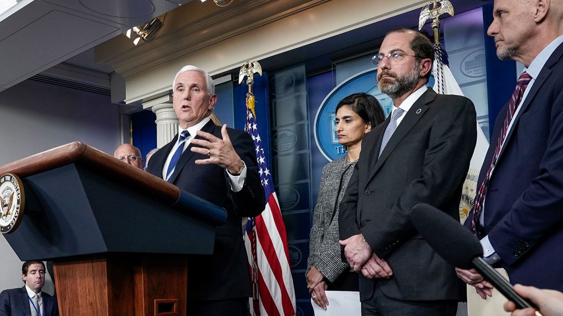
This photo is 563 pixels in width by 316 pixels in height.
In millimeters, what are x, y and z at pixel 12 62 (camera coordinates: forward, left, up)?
(5774, 2695, 962)

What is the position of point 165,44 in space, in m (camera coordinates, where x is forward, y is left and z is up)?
(5.82, 1.17, 1.14)

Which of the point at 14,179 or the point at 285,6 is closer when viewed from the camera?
the point at 14,179

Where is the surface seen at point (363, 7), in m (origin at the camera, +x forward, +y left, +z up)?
(4.49, -0.64, 1.18)

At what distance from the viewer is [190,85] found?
2359 millimetres

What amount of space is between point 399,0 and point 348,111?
116 centimetres

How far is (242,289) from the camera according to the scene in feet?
6.57

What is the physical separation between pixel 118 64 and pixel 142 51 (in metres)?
0.47

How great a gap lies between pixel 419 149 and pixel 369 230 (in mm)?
341

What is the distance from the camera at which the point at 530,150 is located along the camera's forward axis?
159 cm

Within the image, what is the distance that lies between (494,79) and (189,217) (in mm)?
2896

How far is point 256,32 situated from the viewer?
17.2ft

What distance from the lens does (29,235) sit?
163cm

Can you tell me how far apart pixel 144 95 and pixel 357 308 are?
161 inches

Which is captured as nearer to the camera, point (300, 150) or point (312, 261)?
point (312, 261)

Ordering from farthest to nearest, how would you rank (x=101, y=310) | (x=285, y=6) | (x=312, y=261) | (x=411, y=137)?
(x=285, y=6) > (x=312, y=261) > (x=411, y=137) > (x=101, y=310)

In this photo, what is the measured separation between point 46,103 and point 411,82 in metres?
6.39

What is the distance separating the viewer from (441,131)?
79.1 inches

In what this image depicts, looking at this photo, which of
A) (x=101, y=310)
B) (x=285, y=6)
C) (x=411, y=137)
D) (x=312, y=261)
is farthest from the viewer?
(x=285, y=6)

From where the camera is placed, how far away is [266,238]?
4506 millimetres

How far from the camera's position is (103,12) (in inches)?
186

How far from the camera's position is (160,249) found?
5.17 feet
